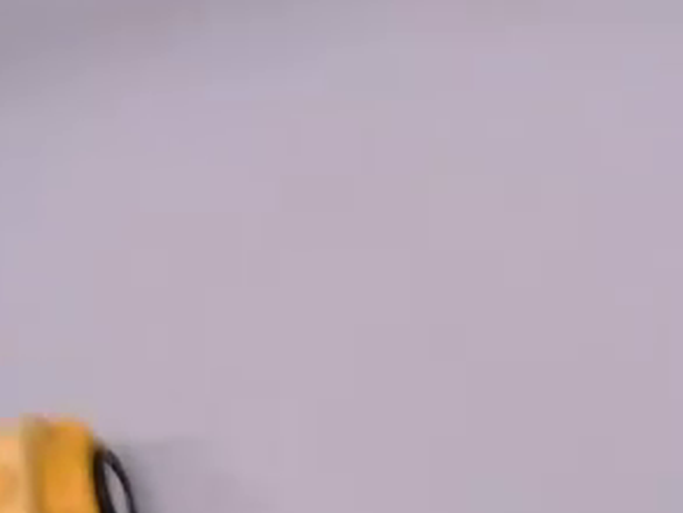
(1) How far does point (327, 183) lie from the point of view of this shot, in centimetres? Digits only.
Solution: 29.6
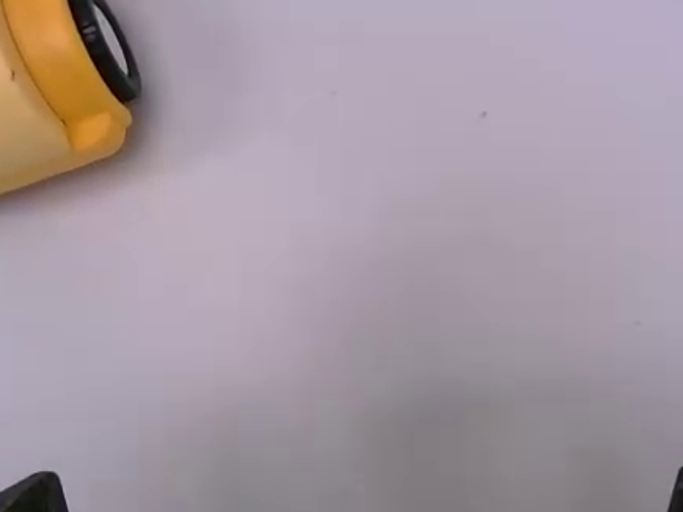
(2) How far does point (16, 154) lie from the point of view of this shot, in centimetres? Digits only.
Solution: 12.7
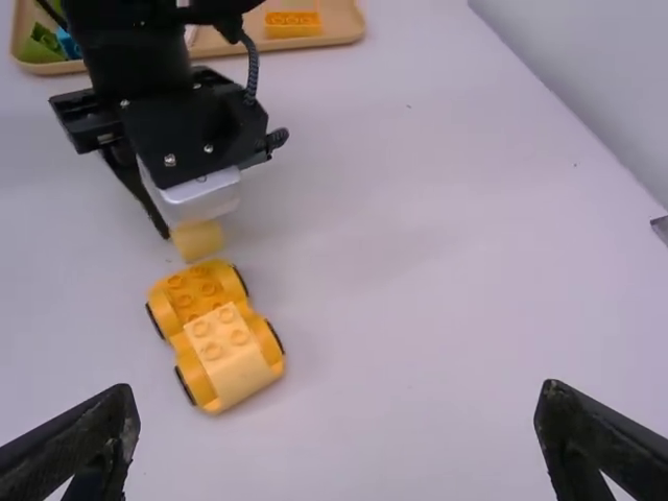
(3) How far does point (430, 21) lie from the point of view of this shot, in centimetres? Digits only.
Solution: 53.3
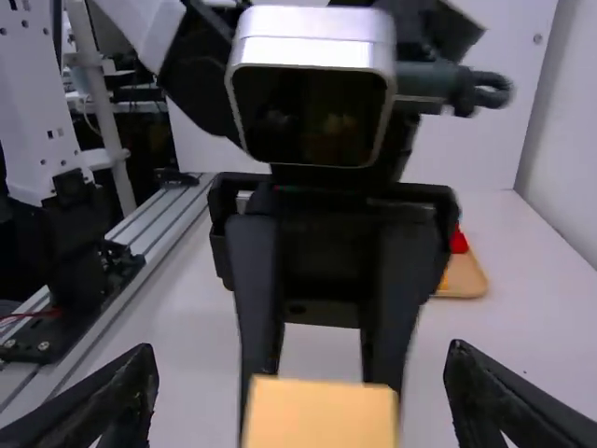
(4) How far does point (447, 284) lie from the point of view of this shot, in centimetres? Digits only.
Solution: 52.7
